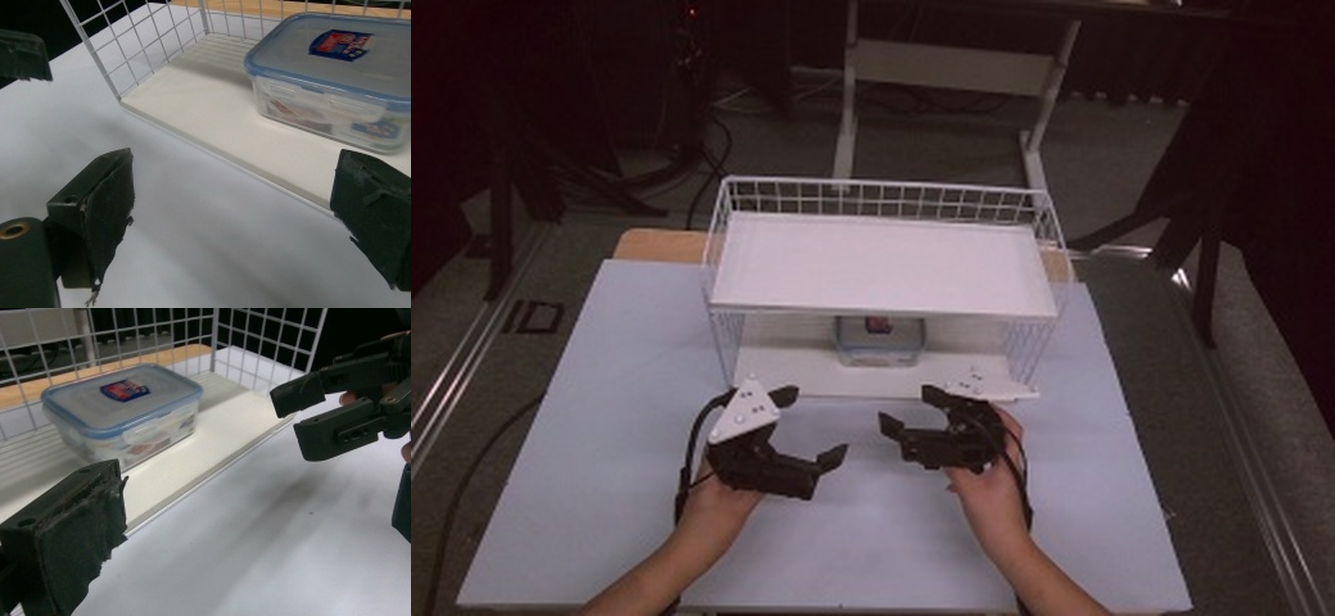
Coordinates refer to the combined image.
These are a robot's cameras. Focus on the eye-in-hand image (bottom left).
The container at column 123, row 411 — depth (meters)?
It's roughly 0.224 m from the lens.
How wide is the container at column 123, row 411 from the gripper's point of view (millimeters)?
I'd say 120 mm.
